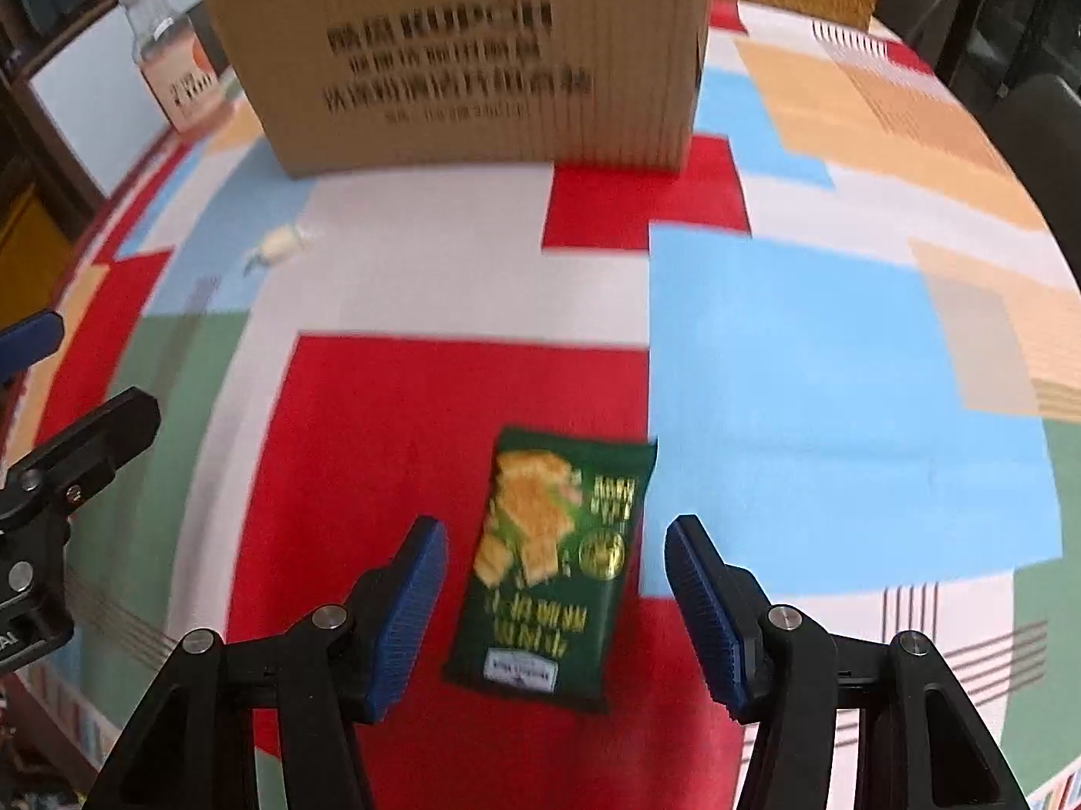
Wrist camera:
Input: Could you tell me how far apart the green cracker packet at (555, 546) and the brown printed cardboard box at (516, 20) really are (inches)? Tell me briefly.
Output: Just about 7.9 inches.
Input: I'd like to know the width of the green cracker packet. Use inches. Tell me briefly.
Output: 1.8 inches, roughly.
